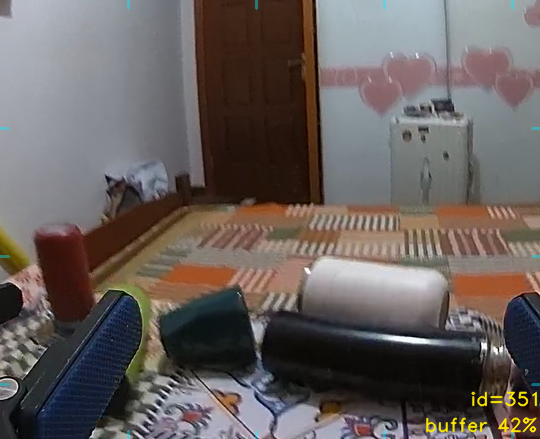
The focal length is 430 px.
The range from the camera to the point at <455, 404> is 311 mm.
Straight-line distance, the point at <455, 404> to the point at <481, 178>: 2057 mm.
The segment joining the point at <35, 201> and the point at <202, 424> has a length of 1571 mm.
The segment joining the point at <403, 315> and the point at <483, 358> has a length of 89 mm.
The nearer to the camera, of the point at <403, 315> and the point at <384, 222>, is the point at <403, 315>.
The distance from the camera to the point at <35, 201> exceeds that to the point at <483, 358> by 1308 mm.
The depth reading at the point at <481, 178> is 2092 mm.
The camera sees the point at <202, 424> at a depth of 324 mm.
